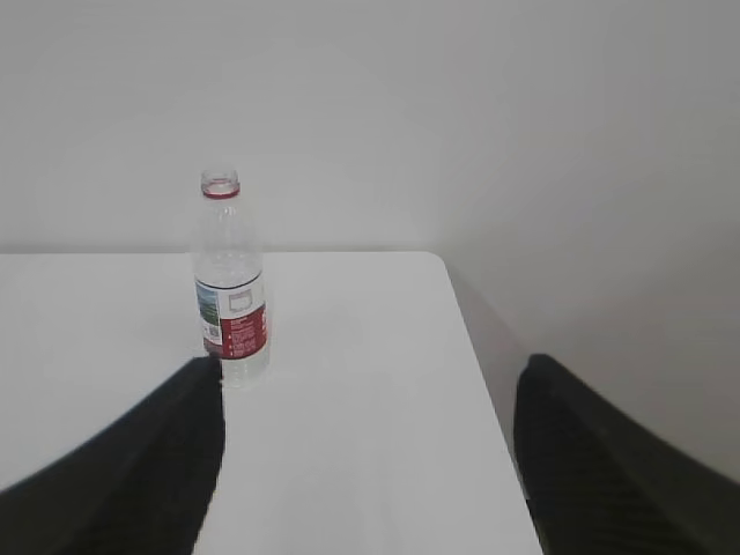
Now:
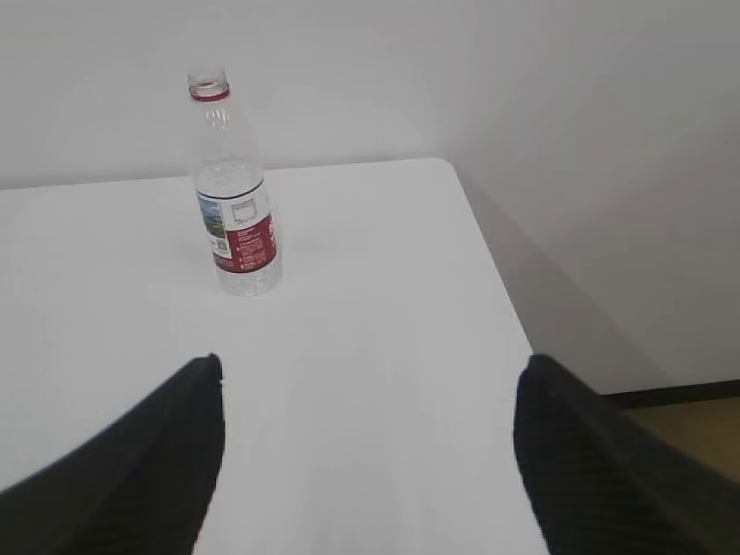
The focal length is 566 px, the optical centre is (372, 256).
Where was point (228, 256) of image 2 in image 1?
[219, 342]
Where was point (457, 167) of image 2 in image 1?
[446, 261]
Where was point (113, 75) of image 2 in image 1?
[125, 156]
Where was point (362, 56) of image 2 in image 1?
[363, 155]
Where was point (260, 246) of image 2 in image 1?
[251, 335]
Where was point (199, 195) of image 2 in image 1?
[197, 283]
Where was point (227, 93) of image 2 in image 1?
[237, 192]
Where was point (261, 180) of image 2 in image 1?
[260, 273]
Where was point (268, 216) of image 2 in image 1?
[262, 306]
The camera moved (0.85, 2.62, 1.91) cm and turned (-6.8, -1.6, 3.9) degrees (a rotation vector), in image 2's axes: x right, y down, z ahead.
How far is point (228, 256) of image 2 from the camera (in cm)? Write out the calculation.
Same point in image 1: (219, 342)
Lens distortion: small
With the camera's turn undone = (219, 342) rotated by (6.8, 1.6, -3.9) degrees = (241, 283)
Shift in y = 283 - 256 = 27 px
Pixels from centre = 283 - 256 = 27 px
Depth = (focal length * move down - pixels from centre * move ahead) / shift = (566 * 2.62 - 27 * 1.91) / 27 = (1482.92 - 51.57) / 27 = 1431.35 / 27 = 53.0 cm
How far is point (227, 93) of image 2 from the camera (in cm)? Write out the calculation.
Same point in image 1: (237, 192)
Lens distortion: small
With the camera's turn undone = (237, 192) rotated by (6.8, 1.6, -3.9) degrees = (245, 132)
Shift in y = 132 - 93 = 39 px
Pixels from centre = 132 - 256 = -124 px
Depth = (focal length * move down - pixels from centre * move ahead) / shift = (566 * 2.62 - (-124) * 1.91) / 39 = (1482.92 - (-236.84)) / 39 = 1719.76 / 39 = 44.1 cm
